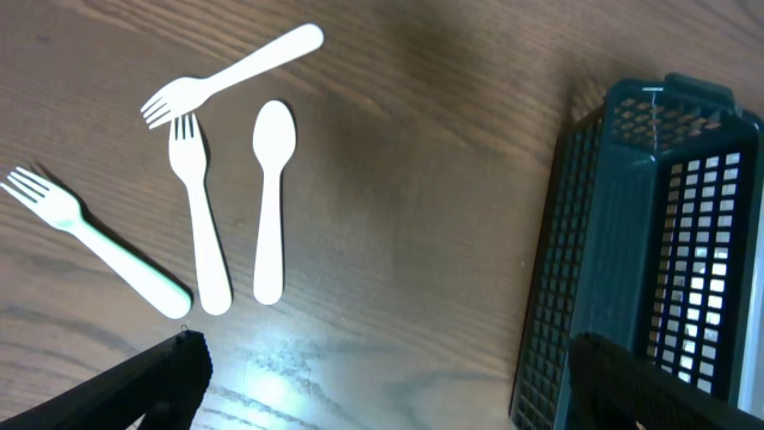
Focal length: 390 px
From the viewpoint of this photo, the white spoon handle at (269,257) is 0.315m away.
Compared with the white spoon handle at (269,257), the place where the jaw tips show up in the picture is lower.
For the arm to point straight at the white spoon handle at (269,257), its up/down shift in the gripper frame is 0.096m down.
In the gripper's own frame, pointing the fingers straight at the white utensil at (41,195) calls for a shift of 0.263m left and 0.043m down.
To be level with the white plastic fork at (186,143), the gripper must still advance 0.231m.
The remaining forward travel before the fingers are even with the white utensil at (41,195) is 0.199m.
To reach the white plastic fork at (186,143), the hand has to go left.
